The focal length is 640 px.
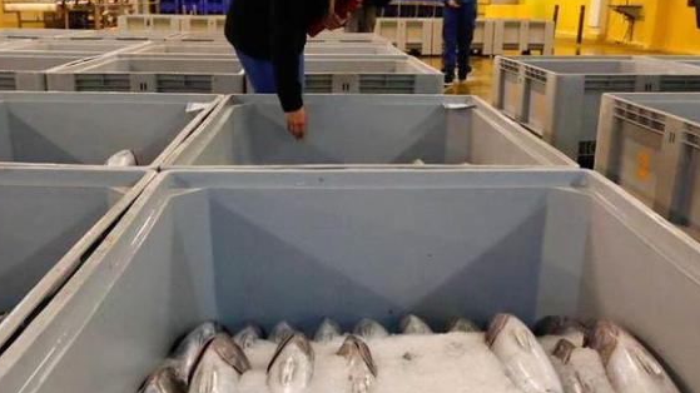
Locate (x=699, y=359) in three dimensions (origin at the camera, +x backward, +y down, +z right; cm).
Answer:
(-103, 26, 56)

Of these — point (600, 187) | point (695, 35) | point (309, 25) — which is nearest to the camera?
point (600, 187)

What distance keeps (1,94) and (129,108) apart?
446 millimetres

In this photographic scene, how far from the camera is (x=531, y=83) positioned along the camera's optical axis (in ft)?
10.8

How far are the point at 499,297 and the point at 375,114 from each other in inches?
40.7

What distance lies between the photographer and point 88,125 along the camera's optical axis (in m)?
2.20

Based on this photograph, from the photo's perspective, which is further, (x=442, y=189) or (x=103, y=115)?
(x=103, y=115)

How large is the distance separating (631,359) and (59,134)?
194 cm

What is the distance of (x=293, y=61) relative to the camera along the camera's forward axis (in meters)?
1.92

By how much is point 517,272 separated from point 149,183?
820 mm

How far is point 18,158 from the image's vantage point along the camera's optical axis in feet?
7.33

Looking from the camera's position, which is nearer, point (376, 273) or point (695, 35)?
point (376, 273)

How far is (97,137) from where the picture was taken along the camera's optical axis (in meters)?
2.21

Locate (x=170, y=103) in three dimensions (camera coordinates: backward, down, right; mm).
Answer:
(-2210, -325, -626)

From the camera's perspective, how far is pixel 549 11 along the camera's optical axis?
1304cm

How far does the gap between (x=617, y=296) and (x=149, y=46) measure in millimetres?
3348

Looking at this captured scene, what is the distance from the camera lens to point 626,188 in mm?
2211

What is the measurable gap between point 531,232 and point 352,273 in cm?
41

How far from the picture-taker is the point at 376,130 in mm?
2311

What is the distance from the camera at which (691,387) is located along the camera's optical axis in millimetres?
1055

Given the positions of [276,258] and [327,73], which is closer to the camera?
[276,258]

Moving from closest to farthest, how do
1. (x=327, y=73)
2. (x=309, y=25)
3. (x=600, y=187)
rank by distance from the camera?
(x=600, y=187) → (x=309, y=25) → (x=327, y=73)

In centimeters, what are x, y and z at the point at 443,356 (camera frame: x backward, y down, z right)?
(-122, 31, 18)
